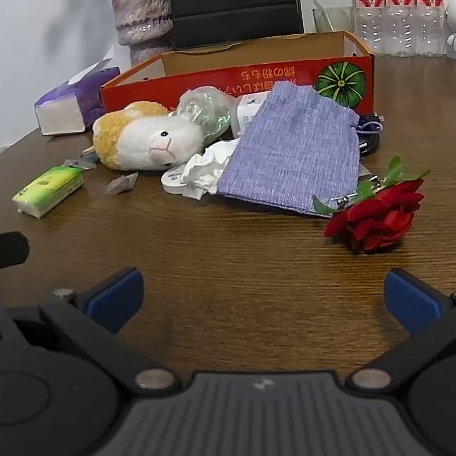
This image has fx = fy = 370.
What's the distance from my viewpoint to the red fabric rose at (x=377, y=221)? 19.4 cm.
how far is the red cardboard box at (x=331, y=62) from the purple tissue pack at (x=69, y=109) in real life 38.3 cm.
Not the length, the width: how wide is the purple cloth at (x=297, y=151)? 9.6 cm.
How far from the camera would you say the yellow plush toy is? 32.1 cm.
